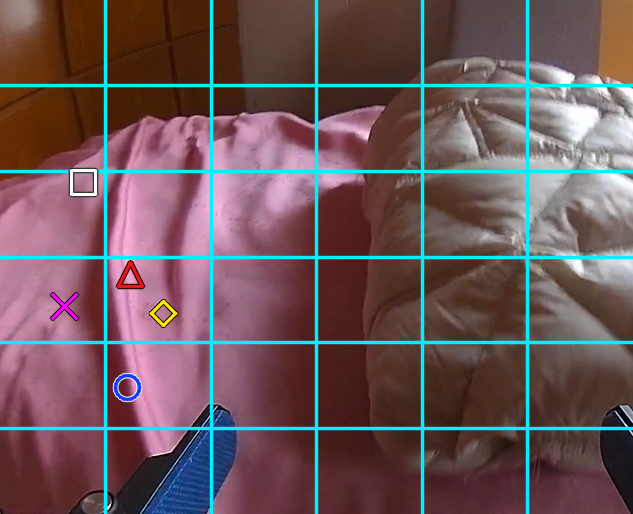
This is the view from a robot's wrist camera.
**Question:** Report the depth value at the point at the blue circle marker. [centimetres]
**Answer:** 26.8 cm

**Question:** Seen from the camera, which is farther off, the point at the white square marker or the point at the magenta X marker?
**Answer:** the point at the white square marker

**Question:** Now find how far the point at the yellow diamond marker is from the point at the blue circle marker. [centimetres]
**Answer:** 7.7 cm

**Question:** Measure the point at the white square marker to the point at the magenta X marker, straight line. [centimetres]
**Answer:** 25.9 cm

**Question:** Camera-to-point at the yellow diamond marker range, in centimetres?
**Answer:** 33.4 cm

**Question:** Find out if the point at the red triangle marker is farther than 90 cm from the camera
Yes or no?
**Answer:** no

